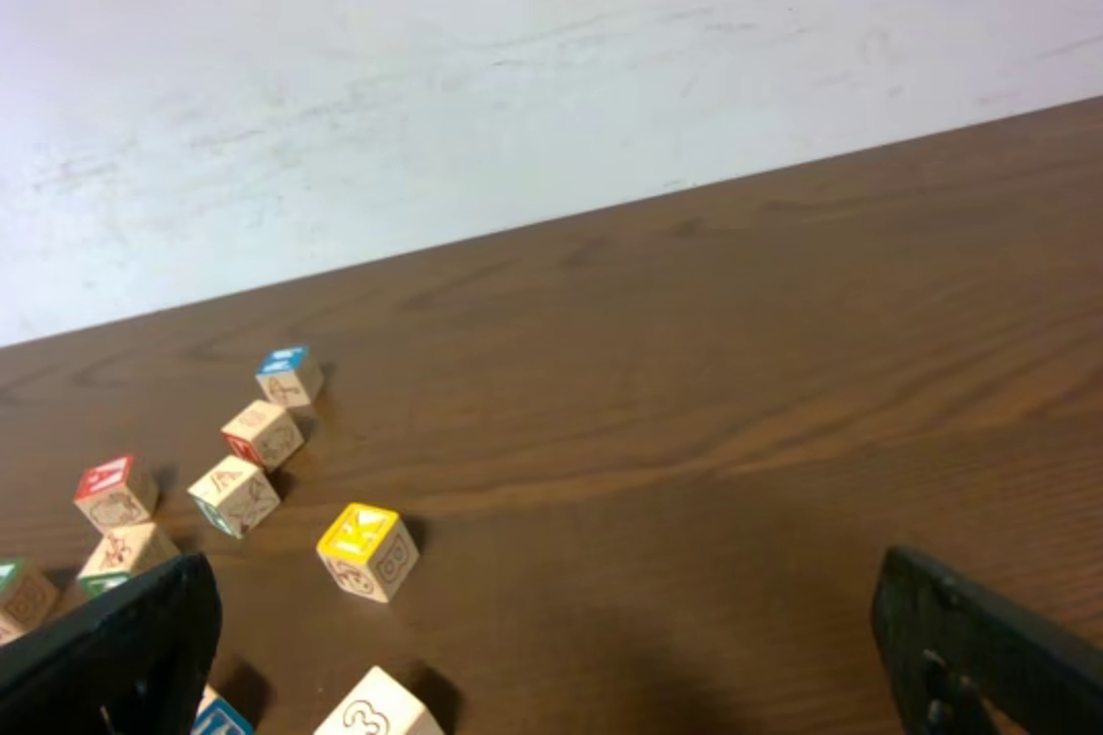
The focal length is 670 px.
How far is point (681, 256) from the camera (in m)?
0.495
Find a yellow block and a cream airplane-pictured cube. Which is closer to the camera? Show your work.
Yellow block: at (360, 529), depth: about 30.5 cm
Cream airplane-pictured cube: at (264, 437), depth: about 38.7 cm
Comparison: 30.5 < 38.7
Answer: yellow block
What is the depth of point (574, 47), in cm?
51.0
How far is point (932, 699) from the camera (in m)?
0.083
